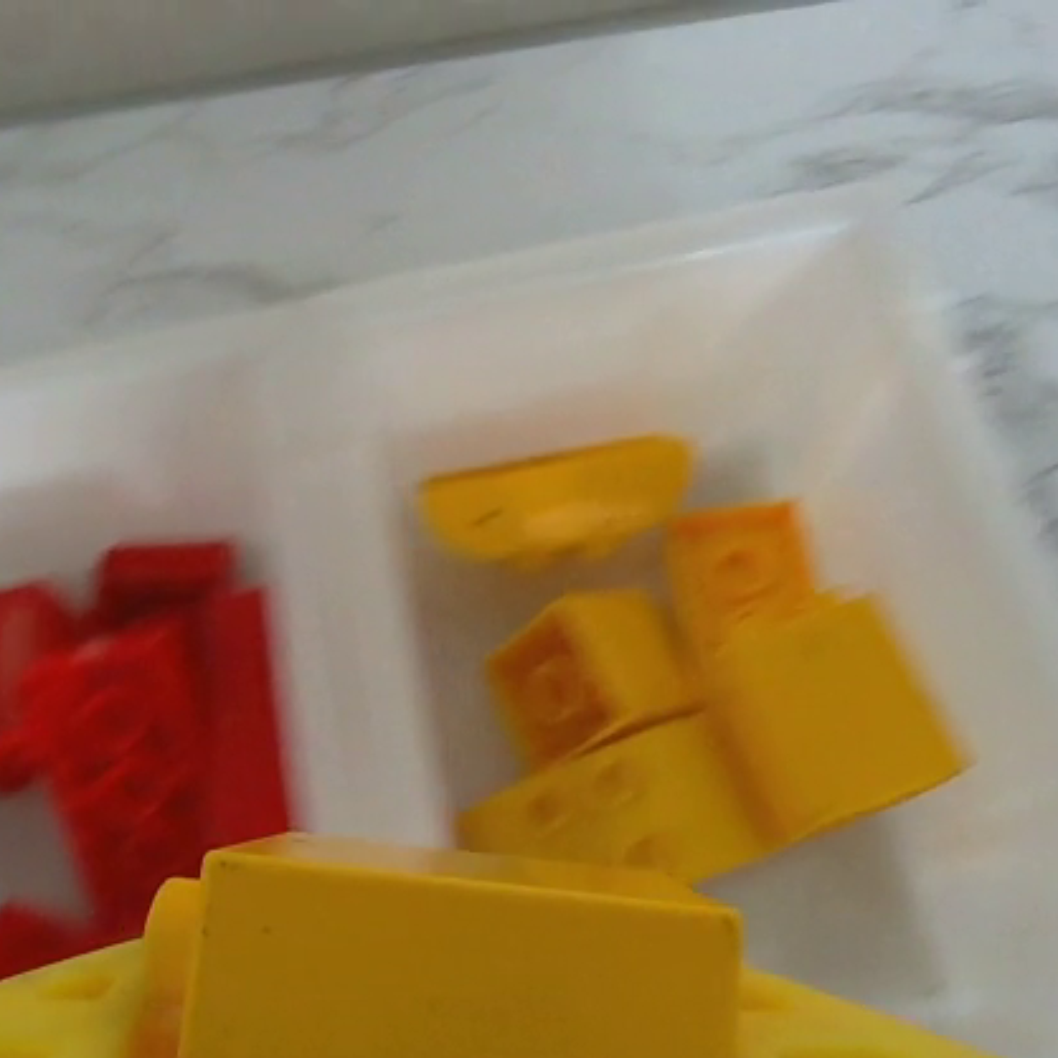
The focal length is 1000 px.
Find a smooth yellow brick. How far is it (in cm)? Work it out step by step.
Pixel: (460, 1003)
Endpoints: (186, 1025), (734, 1042)
Apparent size = sqrt((734 - 186)**2 + (1042 - 1025)**2) = 548 px
Physical size ~ 3.4 cm
Depth = focal length * physical size / apparent size = 1000 * 3.4 / 548 = 6.2 cm
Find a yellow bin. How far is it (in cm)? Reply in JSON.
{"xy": [917, 381], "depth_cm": 18.2}
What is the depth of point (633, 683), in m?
0.221
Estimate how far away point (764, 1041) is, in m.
0.072
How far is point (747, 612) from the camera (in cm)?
23.3
